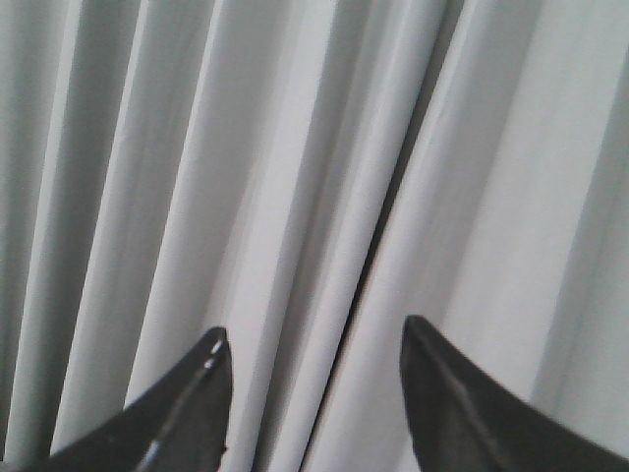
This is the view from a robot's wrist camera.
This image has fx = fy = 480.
What's the length of the vector from the surface at (x=287, y=254) to the surface at (x=54, y=92)? 35.8 cm or so.
Estimate how far from the lens the surface at (x=415, y=308) is. Somewhere near 59.8 cm.
What distance separates the surface at (x=54, y=92) from the camera? 61.5 cm, roughly.
I need to know if the surface at (x=154, y=239) is closer than 50 cm to the camera. Nope
Report the depth value at the surface at (x=287, y=254). I'd estimate 58.7 cm.
Estimate the distance that separates the surface at (x=154, y=239) and the surface at (x=215, y=116). ~19.0 cm
